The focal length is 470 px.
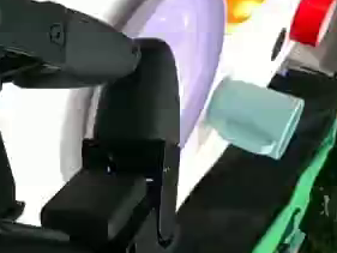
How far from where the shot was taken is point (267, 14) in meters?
0.658

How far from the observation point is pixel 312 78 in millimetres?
1176

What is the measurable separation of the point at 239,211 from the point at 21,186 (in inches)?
30.38

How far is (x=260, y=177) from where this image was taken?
1.043 m

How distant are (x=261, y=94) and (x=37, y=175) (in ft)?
1.145

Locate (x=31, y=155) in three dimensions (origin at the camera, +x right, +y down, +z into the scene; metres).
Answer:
(-0.083, 0.017, 0.279)

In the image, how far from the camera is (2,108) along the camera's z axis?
23.5 cm

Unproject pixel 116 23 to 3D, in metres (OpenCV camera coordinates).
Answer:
(-0.035, -0.069, 0.316)

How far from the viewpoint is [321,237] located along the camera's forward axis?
436.9cm

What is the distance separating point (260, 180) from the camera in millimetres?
1040

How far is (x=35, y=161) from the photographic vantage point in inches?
11.18

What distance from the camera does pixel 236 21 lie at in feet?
1.515

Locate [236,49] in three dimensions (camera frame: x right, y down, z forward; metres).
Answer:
(0.081, -0.093, 0.594)

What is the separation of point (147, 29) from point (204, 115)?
0.251 metres

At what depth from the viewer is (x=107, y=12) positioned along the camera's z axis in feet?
0.981
